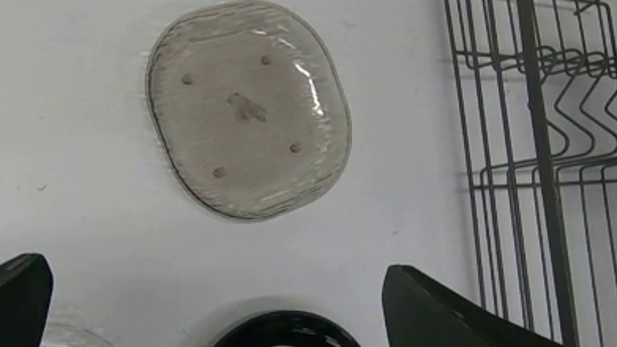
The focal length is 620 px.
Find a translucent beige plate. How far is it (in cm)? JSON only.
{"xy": [243, 85], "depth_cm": 43.1}
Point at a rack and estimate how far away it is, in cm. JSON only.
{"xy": [597, 220], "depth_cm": 57.3}
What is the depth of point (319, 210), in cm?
44.6
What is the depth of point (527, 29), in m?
0.404
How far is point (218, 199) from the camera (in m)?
0.413
